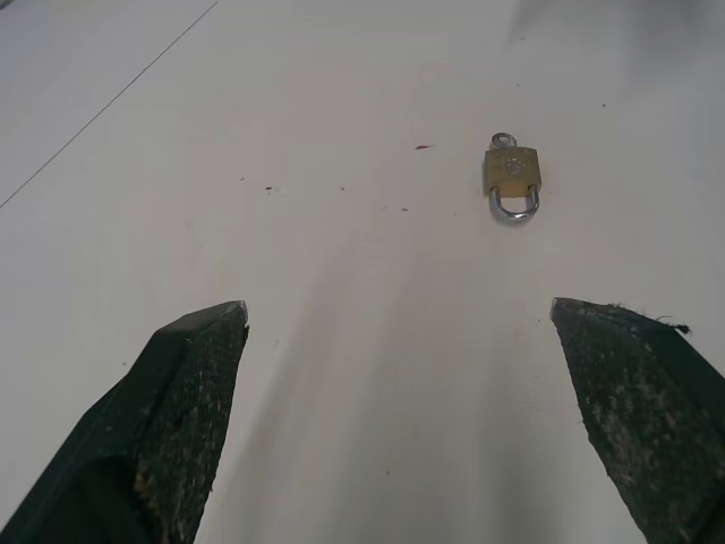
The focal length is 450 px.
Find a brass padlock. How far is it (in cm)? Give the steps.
Pixel: (512, 170)
Opposite edges: (485, 176), (539, 176)
Apparent size = 539 - 485 = 54 px
Actual size ≈ 2.3 cm
Distance from the camera = focal length × actual size / apparent size = 450 × 2.3 / 54 = 19.2 cm
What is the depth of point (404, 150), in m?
0.232
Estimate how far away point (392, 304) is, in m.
0.183
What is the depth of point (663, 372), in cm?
6.6
